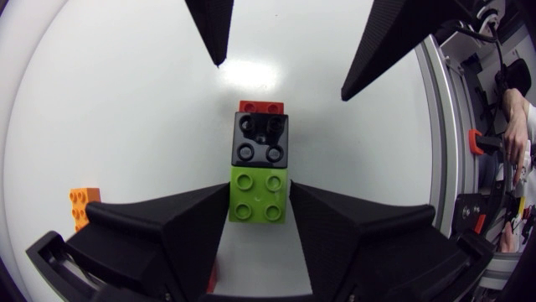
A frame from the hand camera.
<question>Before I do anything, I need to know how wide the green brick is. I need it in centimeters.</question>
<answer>2.8</answer>
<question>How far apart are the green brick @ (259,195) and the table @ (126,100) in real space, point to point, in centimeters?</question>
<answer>15.7</answer>
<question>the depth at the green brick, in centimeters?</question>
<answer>9.1</answer>
